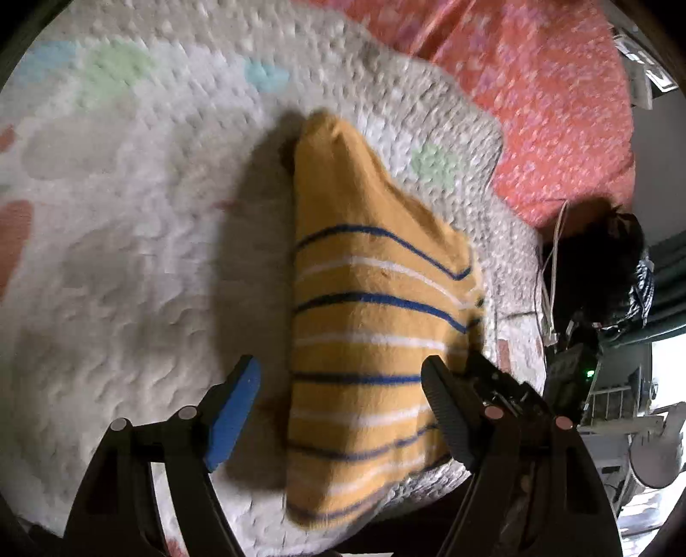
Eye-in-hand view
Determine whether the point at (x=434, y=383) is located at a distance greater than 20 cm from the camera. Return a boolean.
false

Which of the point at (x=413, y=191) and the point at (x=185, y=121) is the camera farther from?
I'd go with the point at (x=413, y=191).

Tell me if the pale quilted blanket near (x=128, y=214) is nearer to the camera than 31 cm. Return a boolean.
true

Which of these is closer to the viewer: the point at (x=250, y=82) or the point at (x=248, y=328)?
The point at (x=248, y=328) is nearer.

